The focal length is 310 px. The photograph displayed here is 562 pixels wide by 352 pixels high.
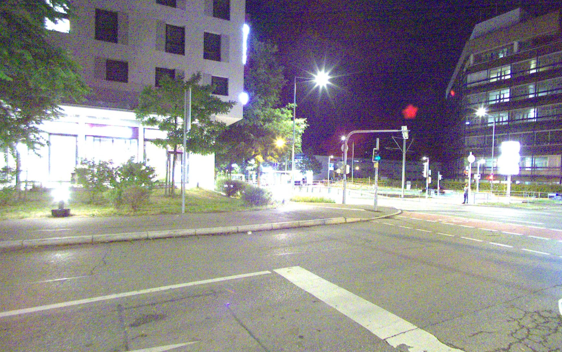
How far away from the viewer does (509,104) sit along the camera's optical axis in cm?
5316

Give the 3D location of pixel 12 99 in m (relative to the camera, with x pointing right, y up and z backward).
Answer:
(-7.85, 2.14, -8.85)

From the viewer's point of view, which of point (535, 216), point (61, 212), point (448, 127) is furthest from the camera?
point (448, 127)

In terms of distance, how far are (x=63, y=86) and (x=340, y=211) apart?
9980 millimetres

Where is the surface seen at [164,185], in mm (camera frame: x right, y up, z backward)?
(-5653, -458, -14801)

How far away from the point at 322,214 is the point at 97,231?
266 inches

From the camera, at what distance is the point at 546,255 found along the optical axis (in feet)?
20.9

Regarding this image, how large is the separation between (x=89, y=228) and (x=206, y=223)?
2573 millimetres

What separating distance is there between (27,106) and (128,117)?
32.0 ft

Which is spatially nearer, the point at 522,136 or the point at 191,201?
the point at 191,201

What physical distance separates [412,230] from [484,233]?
1.92 m

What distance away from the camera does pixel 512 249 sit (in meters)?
6.72

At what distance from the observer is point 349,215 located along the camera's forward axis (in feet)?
35.9

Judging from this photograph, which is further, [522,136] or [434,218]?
[522,136]

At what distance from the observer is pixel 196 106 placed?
1439 centimetres

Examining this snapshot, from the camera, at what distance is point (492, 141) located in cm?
5511

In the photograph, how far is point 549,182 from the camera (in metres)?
44.7

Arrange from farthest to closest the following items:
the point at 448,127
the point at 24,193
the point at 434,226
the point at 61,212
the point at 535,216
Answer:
the point at 448,127 > the point at 535,216 > the point at 24,193 > the point at 434,226 > the point at 61,212

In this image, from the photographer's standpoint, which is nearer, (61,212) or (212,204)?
(61,212)

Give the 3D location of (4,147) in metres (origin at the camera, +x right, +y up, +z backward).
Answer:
(-8.00, 0.78, -8.75)

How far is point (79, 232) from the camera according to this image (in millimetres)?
6263

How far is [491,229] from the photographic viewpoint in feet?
31.8

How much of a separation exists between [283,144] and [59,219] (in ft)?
83.5
